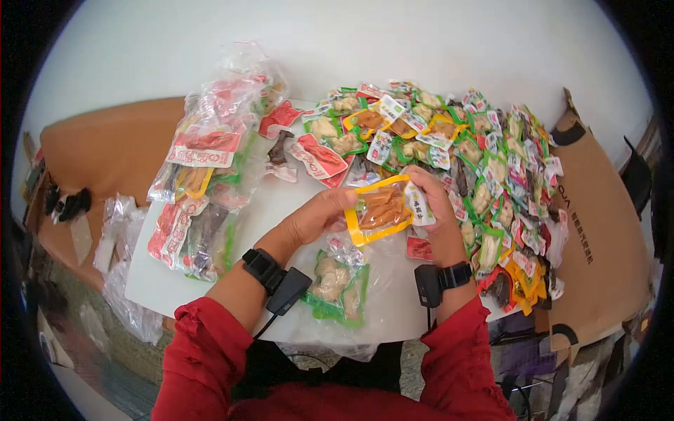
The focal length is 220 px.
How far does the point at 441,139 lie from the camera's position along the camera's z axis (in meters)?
0.440

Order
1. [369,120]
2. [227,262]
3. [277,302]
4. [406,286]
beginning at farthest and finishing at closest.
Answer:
[369,120], [406,286], [227,262], [277,302]

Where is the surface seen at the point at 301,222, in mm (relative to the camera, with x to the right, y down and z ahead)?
(-53, 17, 290)

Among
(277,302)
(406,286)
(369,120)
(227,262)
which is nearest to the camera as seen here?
(277,302)

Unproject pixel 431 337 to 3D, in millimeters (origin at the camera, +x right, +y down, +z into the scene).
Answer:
(144, 201, 277)

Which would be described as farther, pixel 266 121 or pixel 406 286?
pixel 266 121

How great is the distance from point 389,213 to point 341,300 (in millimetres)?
147

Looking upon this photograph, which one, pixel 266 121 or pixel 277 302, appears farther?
pixel 266 121

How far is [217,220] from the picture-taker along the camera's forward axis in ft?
0.948

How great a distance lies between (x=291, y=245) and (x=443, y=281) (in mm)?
240

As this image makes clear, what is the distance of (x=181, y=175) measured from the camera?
27.7 centimetres

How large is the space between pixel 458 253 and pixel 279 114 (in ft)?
1.626

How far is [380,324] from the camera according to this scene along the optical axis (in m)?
0.282

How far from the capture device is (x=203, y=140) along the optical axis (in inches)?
11.72

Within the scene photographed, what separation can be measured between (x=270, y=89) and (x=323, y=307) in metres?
0.497

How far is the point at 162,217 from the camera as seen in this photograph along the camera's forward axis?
262 millimetres

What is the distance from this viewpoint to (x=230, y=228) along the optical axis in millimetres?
300

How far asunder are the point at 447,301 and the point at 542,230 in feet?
1.535

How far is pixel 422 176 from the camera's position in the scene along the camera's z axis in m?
0.306

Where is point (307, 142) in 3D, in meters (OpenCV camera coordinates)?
(-0.072, -0.149, 0.457)

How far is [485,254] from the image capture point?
0.381 m

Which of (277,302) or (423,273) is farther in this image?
(423,273)

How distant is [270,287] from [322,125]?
1.256 feet
